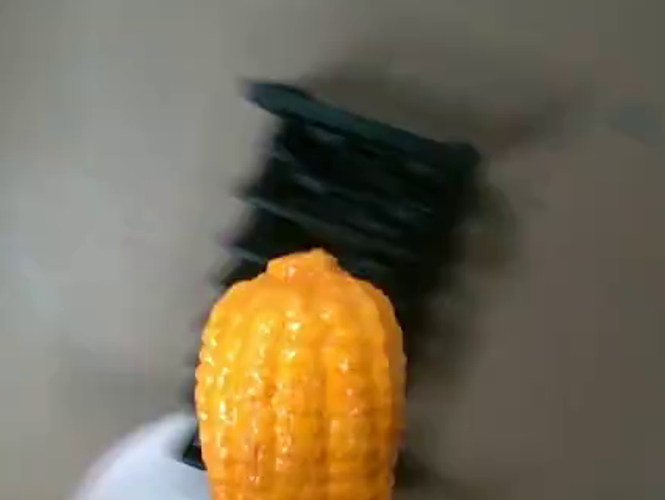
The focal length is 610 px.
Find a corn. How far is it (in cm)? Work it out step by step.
Position in the image: (302, 358)
Edge pixels: (208, 466), (392, 466)
Apparent span = 392 - 208 = 184 px
Physical span ≈ 3.8 cm
Depth = focal length * physical span / apparent span = 610 * 3.8 / 184 = 12.6 cm
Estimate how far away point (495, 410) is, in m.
0.402
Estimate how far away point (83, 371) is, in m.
0.451
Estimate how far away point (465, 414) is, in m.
0.407
